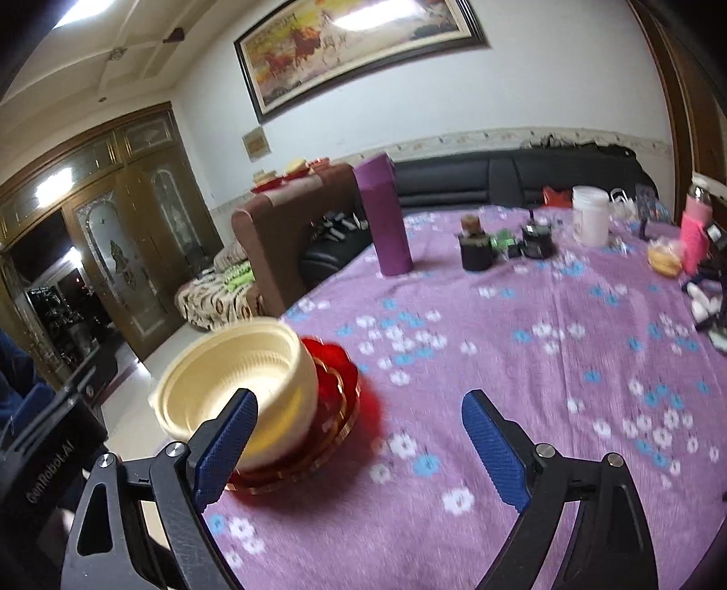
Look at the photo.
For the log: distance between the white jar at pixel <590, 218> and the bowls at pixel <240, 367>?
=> ~62.2 centimeters.
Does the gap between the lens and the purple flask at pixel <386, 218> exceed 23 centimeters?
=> Yes.
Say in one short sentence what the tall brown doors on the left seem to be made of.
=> The doors seem to be made of wood with decorated glass panels.
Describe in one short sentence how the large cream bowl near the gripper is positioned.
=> The cream bowl is tipped onto its side.
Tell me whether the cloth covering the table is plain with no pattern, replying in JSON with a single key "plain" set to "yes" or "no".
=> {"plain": "no"}
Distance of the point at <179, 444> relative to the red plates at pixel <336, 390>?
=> ~21.5 centimeters.
